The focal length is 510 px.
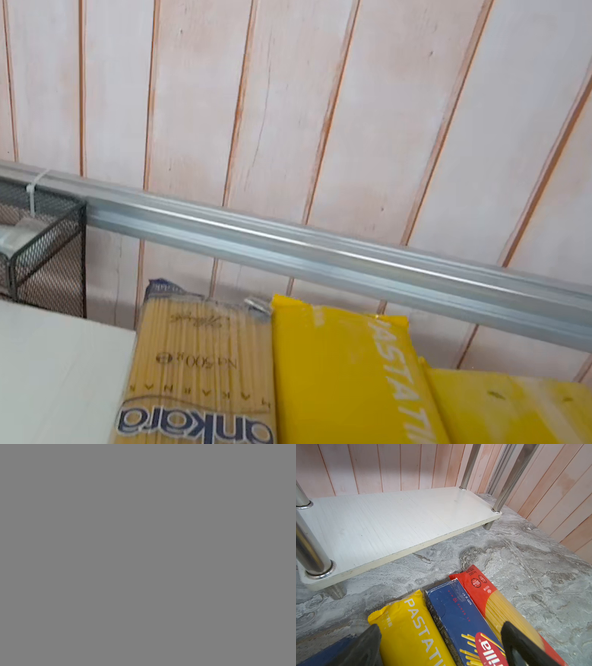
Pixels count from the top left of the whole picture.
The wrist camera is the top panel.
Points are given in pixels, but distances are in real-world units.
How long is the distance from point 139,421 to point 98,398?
51 millimetres

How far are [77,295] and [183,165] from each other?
0.496ft

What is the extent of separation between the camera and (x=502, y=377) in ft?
1.08

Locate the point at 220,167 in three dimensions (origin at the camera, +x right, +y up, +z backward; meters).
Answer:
(-0.066, 0.044, -0.446)

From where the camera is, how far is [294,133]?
43.2 centimetres

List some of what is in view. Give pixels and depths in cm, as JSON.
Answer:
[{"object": "beige-and-navy bag", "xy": [191, 440], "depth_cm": 23.0}]

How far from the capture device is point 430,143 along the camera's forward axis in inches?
16.75

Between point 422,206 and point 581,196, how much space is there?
0.09m

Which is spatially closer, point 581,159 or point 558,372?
point 581,159

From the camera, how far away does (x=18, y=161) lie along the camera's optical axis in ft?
1.52

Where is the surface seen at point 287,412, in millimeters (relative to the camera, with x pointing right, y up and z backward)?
(-5, -92, -270)

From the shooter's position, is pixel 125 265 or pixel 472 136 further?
pixel 125 265

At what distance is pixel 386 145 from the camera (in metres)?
0.43

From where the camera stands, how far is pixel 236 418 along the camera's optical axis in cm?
24.8

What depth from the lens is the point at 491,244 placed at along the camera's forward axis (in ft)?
1.46

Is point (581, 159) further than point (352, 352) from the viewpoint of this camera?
Yes

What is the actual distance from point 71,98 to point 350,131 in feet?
0.77

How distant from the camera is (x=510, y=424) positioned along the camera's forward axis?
296 mm
